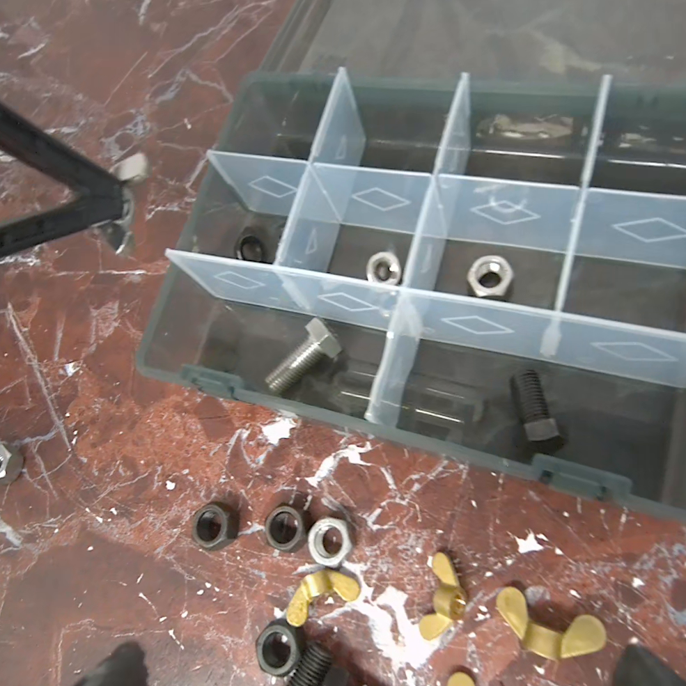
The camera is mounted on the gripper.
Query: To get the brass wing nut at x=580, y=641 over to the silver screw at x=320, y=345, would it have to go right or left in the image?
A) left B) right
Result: A)
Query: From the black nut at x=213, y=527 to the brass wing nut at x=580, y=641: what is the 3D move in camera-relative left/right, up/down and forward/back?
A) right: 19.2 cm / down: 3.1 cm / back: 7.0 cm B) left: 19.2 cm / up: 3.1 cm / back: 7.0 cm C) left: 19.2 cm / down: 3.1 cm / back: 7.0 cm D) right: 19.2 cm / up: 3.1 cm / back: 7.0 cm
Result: A)
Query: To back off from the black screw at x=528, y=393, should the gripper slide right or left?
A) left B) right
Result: A)
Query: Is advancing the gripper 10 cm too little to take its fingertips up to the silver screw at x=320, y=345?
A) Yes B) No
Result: A)
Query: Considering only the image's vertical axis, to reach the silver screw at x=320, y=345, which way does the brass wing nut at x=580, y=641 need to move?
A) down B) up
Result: B)
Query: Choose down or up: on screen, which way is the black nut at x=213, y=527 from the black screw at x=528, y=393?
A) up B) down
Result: B)
